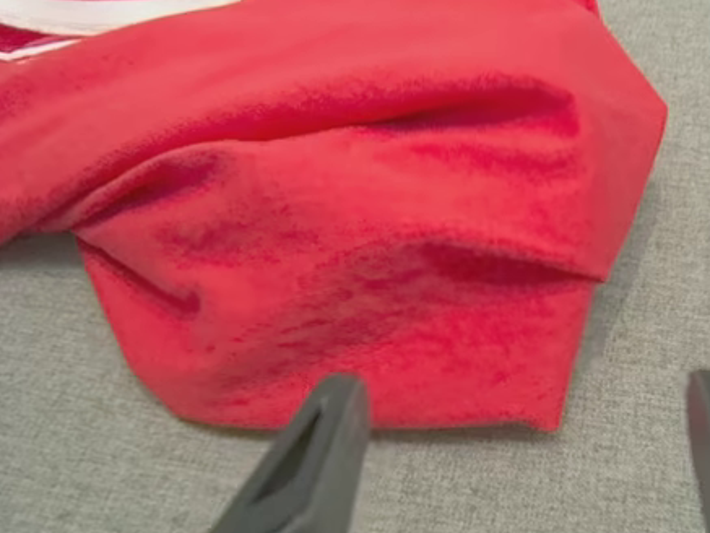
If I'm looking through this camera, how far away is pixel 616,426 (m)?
about 0.190 m
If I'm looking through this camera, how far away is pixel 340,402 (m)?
about 0.099 m
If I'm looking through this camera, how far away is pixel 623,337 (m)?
about 0.209 m
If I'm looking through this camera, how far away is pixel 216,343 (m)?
about 0.199 m
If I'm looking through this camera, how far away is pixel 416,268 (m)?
about 0.185 m
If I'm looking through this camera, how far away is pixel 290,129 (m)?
about 0.215 m
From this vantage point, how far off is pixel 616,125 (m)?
about 0.202 m
